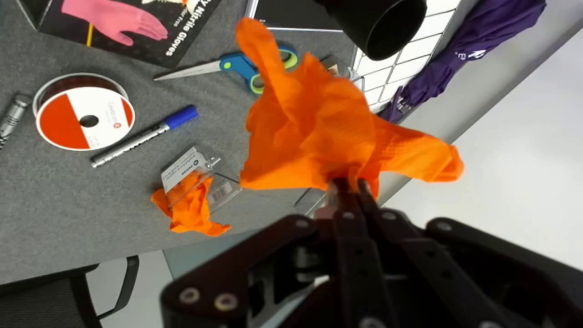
The z-distance from the camera to the spot at <375, 49> is 44 centimeters.
Depth comparison of the spot at <329, 139> and the spot at <505, 53>: the farther is the spot at <505, 53>.
The distance between the lens and the spot at <385, 289> is 8 centimeters.
The spot at <230, 52> lies at roughly 45 centimeters from the camera.
Of the two, the spot at <438, 45> and the spot at <308, 220>, the one nearest the camera is the spot at <308, 220>.
